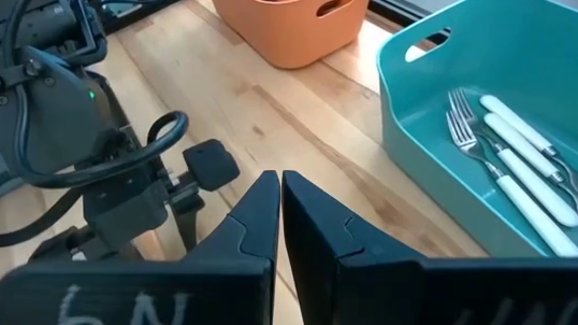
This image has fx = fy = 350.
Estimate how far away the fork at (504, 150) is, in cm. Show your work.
Real span ≈ 17.2 cm
Opposite edges: (450, 91), (574, 226)
Span in pixels = √((574 - 450)² + (226 - 91)²) = 183 px
Distance = focal length × real span / span in pixels = 350 × 17.2 / 183 = 32.9 cm
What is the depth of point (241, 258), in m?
0.06
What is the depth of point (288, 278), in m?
0.32
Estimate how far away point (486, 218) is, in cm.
27.0
